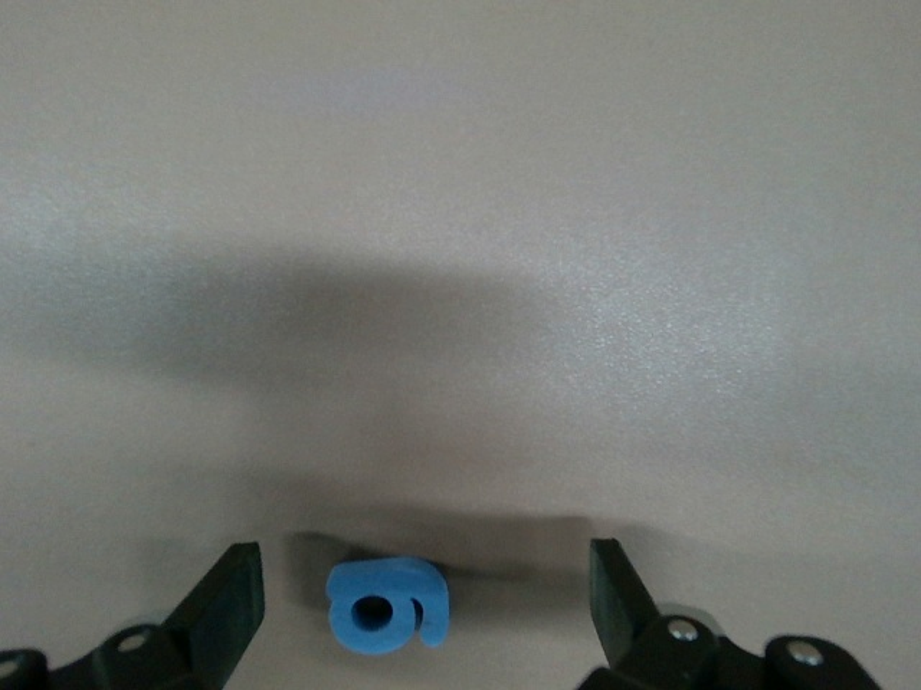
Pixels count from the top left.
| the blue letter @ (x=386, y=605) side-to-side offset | 1.1 cm to the left |
